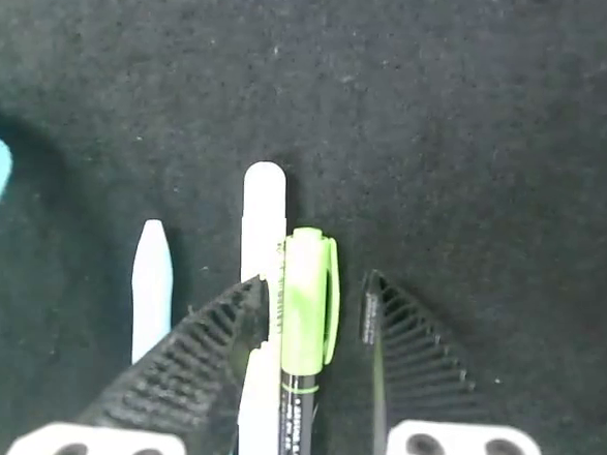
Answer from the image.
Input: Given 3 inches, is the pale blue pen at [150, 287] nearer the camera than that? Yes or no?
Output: no
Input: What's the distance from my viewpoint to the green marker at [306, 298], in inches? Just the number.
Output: 5.2
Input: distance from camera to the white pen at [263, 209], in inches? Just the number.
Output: 5.3
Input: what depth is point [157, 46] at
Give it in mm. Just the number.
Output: 134
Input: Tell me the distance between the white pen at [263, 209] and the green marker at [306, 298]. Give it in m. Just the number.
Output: 0.028
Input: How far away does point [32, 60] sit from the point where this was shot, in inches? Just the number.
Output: 5.4
